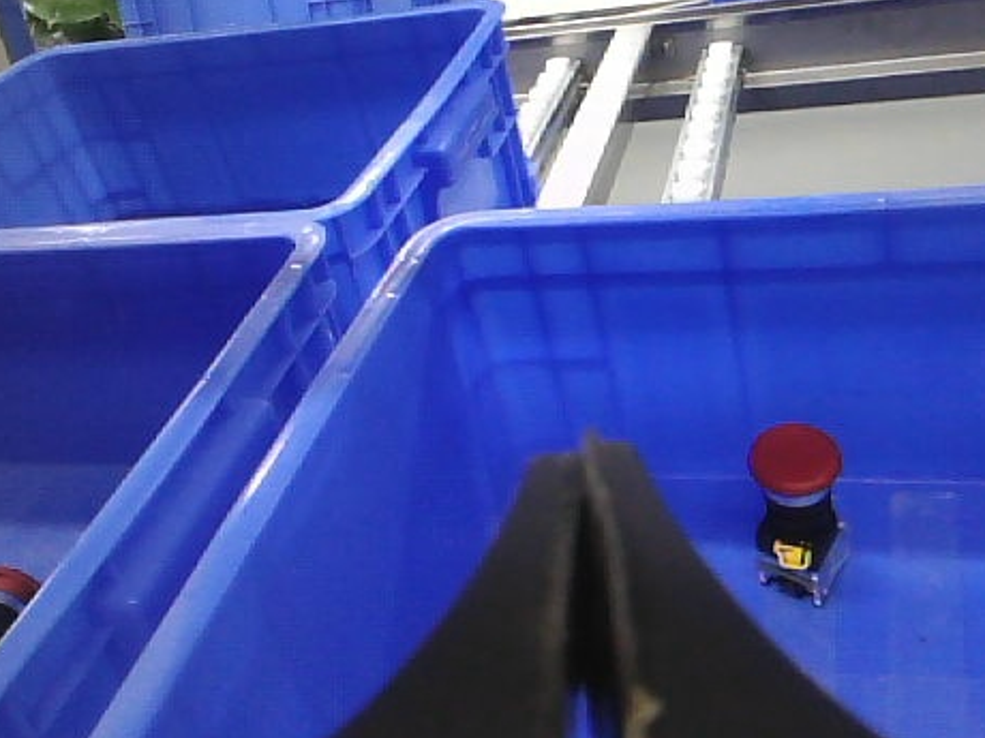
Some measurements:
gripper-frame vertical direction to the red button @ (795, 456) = Down
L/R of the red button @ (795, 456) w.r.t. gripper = Right
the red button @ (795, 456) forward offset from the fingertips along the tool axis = 27.9 centimeters
